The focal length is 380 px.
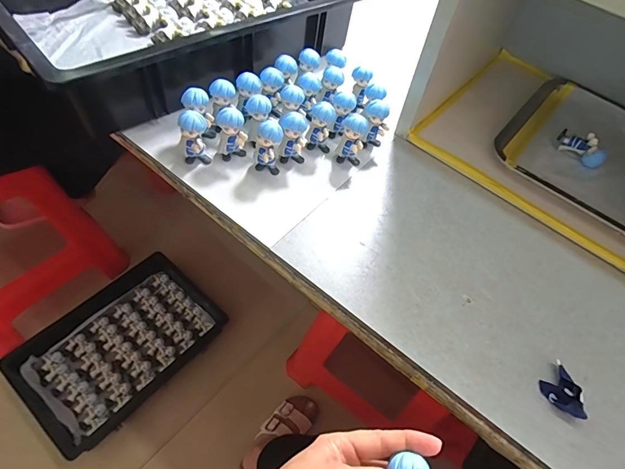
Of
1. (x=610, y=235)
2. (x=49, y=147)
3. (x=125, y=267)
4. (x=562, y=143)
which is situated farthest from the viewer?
(x=125, y=267)

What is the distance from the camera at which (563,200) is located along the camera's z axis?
17.10 inches

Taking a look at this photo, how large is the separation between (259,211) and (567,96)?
51.1 centimetres

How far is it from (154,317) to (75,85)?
32.65 inches

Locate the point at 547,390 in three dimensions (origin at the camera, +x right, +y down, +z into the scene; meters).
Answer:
(0.211, 0.139, 0.332)

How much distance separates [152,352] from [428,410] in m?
0.723

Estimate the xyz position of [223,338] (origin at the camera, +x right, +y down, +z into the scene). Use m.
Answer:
(-0.254, 0.298, 1.118)

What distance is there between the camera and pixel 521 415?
1.049ft

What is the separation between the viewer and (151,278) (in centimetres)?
114.2

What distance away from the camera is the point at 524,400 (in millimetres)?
328

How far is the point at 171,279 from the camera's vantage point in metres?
1.161

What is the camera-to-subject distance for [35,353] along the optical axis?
99.4cm

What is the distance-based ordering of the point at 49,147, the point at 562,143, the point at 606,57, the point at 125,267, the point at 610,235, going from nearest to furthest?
the point at 610,235 < the point at 562,143 < the point at 606,57 < the point at 49,147 < the point at 125,267

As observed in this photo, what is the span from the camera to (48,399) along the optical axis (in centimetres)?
96.1

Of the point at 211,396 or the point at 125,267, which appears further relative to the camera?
the point at 125,267

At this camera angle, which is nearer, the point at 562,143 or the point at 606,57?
the point at 562,143

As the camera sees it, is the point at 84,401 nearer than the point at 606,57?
No

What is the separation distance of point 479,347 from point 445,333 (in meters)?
0.034

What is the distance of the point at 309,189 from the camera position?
0.451 meters

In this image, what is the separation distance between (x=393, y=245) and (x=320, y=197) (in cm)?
10.1

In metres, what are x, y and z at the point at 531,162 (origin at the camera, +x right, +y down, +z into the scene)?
(0.291, -0.095, 0.492)

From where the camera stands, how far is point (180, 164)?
45.3cm

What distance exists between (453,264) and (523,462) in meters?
0.184
